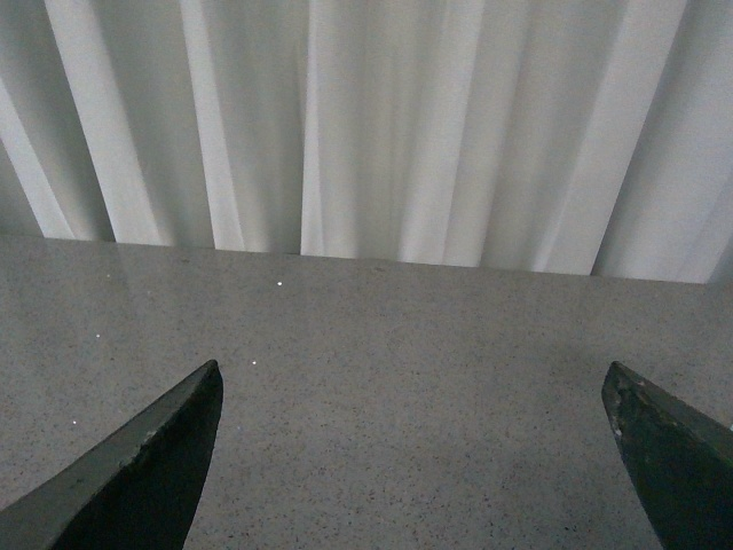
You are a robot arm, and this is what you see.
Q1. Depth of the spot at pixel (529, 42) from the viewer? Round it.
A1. 52 centimetres.

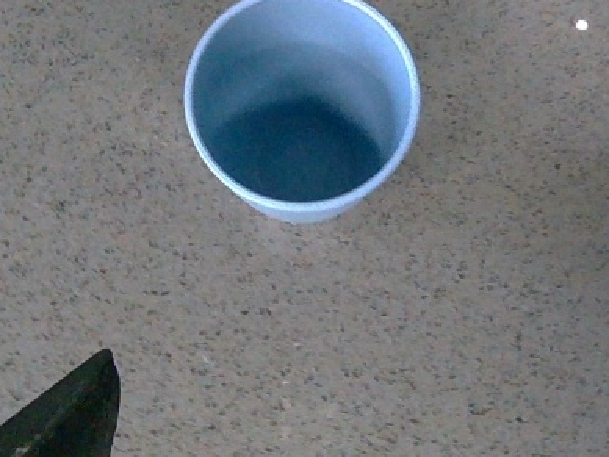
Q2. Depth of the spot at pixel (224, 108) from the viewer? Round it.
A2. 25 centimetres.

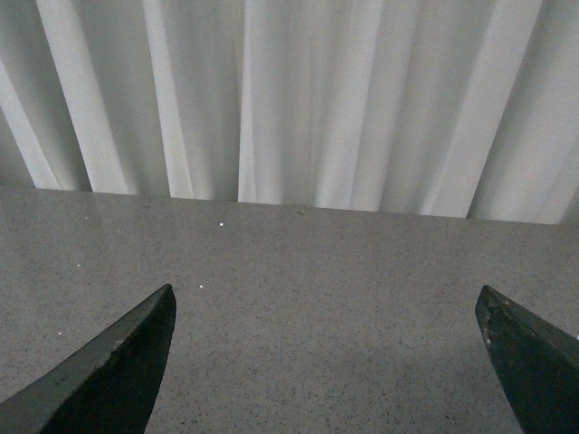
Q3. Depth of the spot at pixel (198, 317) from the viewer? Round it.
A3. 44 centimetres.

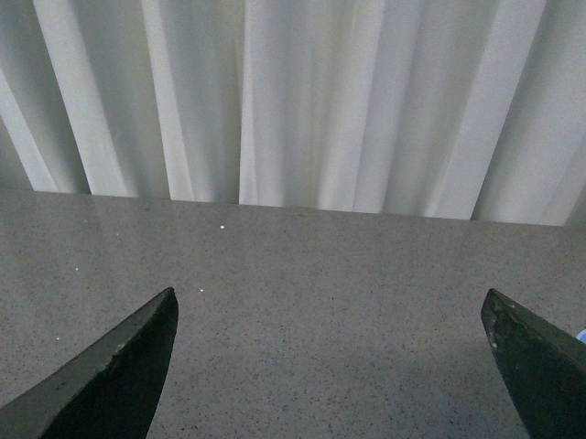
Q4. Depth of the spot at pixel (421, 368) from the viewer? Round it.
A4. 40 centimetres.

